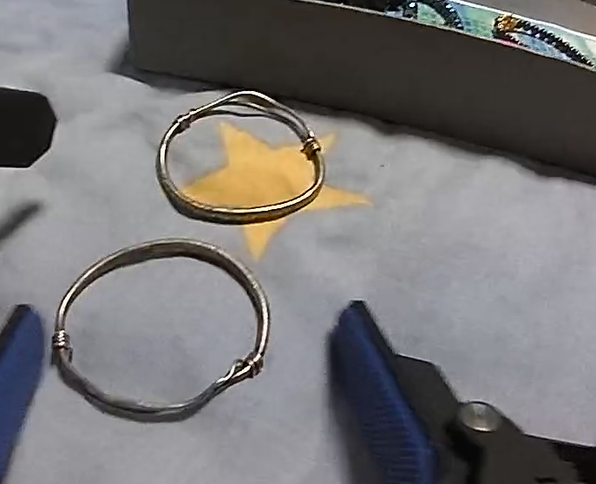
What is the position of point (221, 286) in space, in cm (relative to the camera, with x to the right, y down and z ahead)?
(-1.8, 1.1, 12.7)

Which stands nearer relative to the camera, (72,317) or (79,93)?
(72,317)

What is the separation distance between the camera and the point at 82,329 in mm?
113

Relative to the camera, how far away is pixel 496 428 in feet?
0.26

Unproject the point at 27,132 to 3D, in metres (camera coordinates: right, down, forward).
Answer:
(-0.062, -0.025, 0.109)

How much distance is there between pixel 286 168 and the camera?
0.500ft

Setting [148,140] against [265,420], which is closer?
[265,420]

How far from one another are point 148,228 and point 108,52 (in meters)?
0.10

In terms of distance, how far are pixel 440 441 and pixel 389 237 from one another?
2.68 inches

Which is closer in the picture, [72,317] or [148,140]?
[72,317]

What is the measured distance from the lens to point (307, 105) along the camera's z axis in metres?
0.17

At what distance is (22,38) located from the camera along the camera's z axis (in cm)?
17.8

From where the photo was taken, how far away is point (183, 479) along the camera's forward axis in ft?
0.31

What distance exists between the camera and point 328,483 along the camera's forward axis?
0.10 m

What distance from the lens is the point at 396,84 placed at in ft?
0.54

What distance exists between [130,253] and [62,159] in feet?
0.14

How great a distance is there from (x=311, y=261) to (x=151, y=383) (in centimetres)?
5.0

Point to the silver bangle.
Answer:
(162, 330)
